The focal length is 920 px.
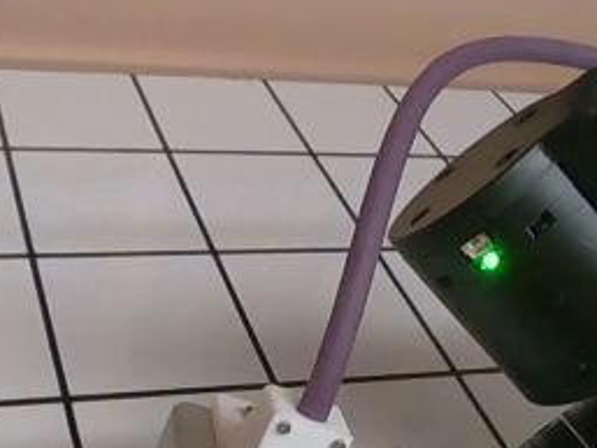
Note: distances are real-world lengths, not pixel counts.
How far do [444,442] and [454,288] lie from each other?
0.710 ft

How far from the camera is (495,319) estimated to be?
0.23 metres

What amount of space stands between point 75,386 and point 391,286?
19.8cm

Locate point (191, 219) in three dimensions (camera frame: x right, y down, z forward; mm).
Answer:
(-61, -2, 521)

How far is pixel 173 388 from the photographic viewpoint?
0.41m

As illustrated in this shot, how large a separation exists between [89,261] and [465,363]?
20.0cm

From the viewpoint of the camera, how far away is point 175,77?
2.150ft

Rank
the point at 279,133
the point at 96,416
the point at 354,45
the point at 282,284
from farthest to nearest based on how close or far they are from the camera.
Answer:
the point at 354,45 → the point at 279,133 → the point at 282,284 → the point at 96,416

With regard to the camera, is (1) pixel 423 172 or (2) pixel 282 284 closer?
(2) pixel 282 284

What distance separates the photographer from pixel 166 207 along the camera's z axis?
1.722 feet

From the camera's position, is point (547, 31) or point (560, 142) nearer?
point (560, 142)

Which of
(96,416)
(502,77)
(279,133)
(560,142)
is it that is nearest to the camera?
(560,142)

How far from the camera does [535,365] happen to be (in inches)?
9.21

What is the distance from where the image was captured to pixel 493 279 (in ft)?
0.75

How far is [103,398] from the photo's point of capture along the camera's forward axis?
393 mm

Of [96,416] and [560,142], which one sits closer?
[560,142]

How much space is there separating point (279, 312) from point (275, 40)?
309 mm

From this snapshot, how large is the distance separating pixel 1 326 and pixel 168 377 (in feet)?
0.27

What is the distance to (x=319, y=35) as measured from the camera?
2.414ft

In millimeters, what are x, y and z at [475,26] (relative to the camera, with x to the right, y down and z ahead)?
(139, -157, 786)

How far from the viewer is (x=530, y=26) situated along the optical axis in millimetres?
808

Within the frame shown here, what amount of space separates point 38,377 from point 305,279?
0.17m

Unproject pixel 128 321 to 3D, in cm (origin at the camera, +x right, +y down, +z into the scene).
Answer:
(-8.2, 4.7, 43.9)
